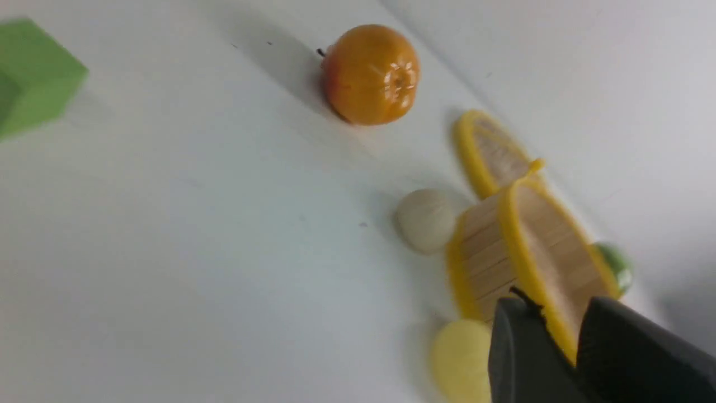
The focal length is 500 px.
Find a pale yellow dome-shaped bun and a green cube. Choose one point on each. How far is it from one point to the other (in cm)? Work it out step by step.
Pale yellow dome-shaped bun: pixel (423, 214), depth ≈ 38.6 cm
Green cube: pixel (43, 74), depth ≈ 19.9 cm
Gap across the image ≈ 18.2 cm
Depth gap = 38.6 - 19.9 = 18.7 cm
Total distance = √(gap across the image² + depth gap²) = √(18.2² + 18.7²) = 26.1 cm
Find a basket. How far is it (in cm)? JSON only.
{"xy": [518, 245], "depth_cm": 39.2}
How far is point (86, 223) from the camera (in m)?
0.21
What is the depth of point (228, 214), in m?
0.27
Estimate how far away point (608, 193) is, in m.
0.94
